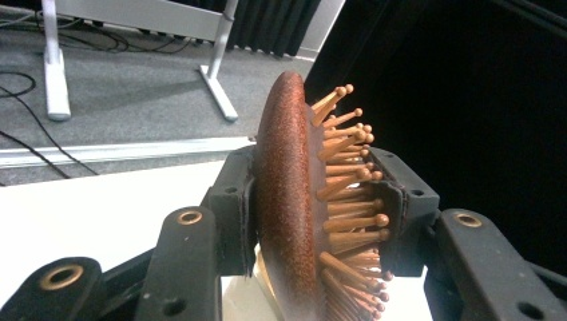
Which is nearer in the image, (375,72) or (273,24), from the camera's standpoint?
(375,72)

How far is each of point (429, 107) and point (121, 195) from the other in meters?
1.171

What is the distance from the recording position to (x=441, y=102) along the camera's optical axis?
44.44 inches

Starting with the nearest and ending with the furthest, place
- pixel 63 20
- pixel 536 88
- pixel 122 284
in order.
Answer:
pixel 122 284, pixel 536 88, pixel 63 20

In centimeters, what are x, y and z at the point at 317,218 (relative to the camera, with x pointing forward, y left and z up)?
(8.5, -1.0, -1.7)

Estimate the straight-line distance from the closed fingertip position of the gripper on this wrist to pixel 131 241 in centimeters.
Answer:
23.5

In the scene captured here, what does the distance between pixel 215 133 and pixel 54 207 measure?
116.8 centimetres

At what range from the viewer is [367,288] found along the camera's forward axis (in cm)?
7.8

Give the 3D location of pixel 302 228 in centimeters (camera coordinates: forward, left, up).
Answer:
(7.6, -0.5, -1.7)

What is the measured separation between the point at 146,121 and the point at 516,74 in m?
1.429

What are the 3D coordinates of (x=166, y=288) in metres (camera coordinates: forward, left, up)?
(0.052, 0.021, -0.023)

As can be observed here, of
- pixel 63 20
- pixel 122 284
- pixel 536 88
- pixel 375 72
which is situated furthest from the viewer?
pixel 63 20

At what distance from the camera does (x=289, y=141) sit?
3.33 inches

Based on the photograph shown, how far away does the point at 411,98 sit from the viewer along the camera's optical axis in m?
1.235

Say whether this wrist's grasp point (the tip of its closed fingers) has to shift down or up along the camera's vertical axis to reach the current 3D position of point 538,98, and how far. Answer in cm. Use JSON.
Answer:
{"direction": "up", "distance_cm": 20.1}

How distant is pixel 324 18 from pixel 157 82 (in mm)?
1545

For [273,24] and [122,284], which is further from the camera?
[273,24]

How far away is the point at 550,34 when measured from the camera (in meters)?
0.858

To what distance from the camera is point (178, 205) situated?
346 mm

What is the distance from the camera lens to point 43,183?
0.985 ft

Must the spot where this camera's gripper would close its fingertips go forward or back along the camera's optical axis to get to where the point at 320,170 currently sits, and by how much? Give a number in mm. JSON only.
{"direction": "back", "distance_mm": 18}

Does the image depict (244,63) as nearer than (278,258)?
No

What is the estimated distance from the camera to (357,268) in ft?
0.280

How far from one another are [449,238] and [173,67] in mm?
1871

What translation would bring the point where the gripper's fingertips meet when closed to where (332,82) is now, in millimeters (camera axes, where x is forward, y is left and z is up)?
(1304, -229, 391)

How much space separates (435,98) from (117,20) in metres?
1.435

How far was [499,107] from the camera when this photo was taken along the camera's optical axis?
97.3cm
